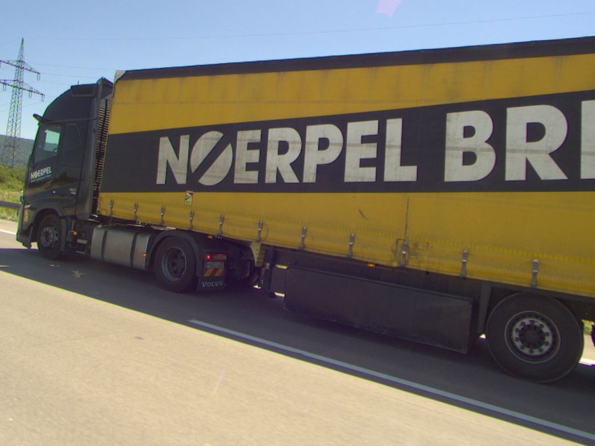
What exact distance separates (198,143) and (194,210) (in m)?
1.13

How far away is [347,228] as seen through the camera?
696 cm

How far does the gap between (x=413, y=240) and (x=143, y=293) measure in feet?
14.9

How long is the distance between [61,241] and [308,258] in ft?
19.6

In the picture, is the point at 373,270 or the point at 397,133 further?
the point at 373,270

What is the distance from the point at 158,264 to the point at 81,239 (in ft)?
7.61

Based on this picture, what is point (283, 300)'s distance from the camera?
30.7ft

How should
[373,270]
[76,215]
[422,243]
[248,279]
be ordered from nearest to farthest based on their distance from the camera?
[422,243], [373,270], [248,279], [76,215]

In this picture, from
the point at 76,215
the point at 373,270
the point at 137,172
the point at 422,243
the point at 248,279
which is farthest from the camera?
the point at 76,215

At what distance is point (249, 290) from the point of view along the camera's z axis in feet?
26.7

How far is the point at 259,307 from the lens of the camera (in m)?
8.42

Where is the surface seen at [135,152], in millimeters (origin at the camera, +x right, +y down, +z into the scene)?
(-3157, -1310, 9340)

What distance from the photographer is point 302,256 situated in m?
7.77

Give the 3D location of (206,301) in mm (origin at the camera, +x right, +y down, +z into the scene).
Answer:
(-1532, 1280, 8159)

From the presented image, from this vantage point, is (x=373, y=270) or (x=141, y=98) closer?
(x=373, y=270)

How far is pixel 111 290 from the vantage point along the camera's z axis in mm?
8134

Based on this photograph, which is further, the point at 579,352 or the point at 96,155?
the point at 96,155

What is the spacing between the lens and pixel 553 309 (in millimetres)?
6149

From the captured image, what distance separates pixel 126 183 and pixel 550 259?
25.7 ft

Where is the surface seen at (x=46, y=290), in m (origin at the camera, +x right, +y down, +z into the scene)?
(-3.80, 0.99, 7.24)

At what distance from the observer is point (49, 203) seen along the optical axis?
10.6 meters

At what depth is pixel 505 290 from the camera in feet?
20.9

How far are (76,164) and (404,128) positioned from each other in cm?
690
